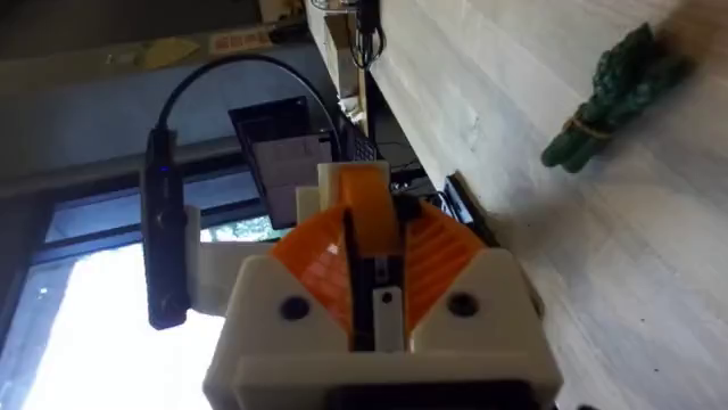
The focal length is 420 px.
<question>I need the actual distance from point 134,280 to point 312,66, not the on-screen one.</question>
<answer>Around 5.6 feet.</answer>
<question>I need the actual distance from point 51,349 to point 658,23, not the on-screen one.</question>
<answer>Around 9.7 feet.</answer>
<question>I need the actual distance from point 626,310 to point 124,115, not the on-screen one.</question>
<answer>Around 9.0 feet.</answer>
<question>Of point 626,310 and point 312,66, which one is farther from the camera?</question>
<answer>Point 312,66 is farther.</answer>
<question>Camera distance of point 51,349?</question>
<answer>Close to 7.5 feet.</answer>
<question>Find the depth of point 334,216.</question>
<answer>About 0.5 feet from the camera.</answer>
